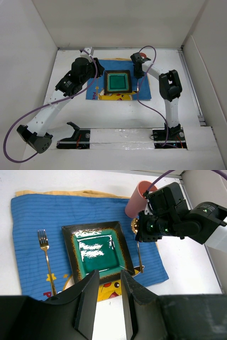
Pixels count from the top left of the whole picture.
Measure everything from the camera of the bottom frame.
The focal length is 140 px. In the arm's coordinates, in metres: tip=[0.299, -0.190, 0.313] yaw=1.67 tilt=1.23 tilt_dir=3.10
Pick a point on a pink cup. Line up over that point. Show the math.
Pink cup: pixel (136, 200)
Going straight down, the gripper lands at: (76, 290)
Gap right in the image ≈ 0.163 m
Gap up in the image ≈ 0.292 m
Image right, in the arm's axes = (cos(yaw), sin(yaw)) = (cos(1.67), sin(1.67)) = (-0.099, 0.995)
Image up, in the arm's axes = (-sin(yaw), cos(yaw)) = (-0.995, -0.099)
Move = gap right * image right + gap up * image up = 0.163 * (-0.099, 0.995) + 0.292 * (-0.995, -0.099) = (-0.307, 0.133) m
Target = tip + move = (0.299, -0.190) + (-0.307, 0.133) = (-0.008, -0.057) m
Distance to move = sqrt((-0.307)^2 + 0.133^2) = 0.335 m
Lined up already (within 0.02 m)? 0.335 >= 0.02, so no
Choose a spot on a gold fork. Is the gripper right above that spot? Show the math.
Gold fork: pixel (46, 258)
Going straight down, the gripper lands at: (76, 290)
Gap right in the image ≈ -0.093 m
Gap up in the image ≈ 0.090 m
Image right, in the arm's axes = (cos(yaw), sin(yaw)) = (cos(1.67), sin(1.67)) = (-0.099, 0.995)
Image up, in the arm's axes = (-sin(yaw), cos(yaw)) = (-0.995, -0.099)
Move = gap right * image right + gap up * image up = -0.093 * (-0.099, 0.995) + 0.090 * (-0.995, -0.099) = (-0.080, -0.101) m
Target = tip + move = (0.299, -0.190) + (-0.080, -0.101) = (0.219, -0.291) m
Distance to move = sqrt((-0.080)^2 + (-0.101)^2) = 0.129 m
Lined up (within 0.02 m)? 0.129 >= 0.02, so no
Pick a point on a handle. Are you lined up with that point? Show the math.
Handle: pixel (139, 258)
Going straight down, the gripper lands at: (76, 290)
Gap right in the image ≈ 0.224 m
Gap up in the image ≈ 0.122 m
Image right, in the arm's axes = (cos(yaw), sin(yaw)) = (cos(1.67), sin(1.67)) = (-0.099, 0.995)
Image up, in the arm's axes = (-sin(yaw), cos(yaw)) = (-0.995, -0.099)
Move = gap right * image right + gap up * image up = 0.224 * (-0.099, 0.995) + 0.122 * (-0.995, -0.099) = (-0.144, 0.211) m
Target = tip + move = (0.299, -0.190) + (-0.144, 0.211) = (0.155, 0.021) m
Distance to move = sqrt((-0.144)^2 + 0.211^2) = 0.255 m
Lined up (within 0.02 m)? 0.255 >= 0.02, so no
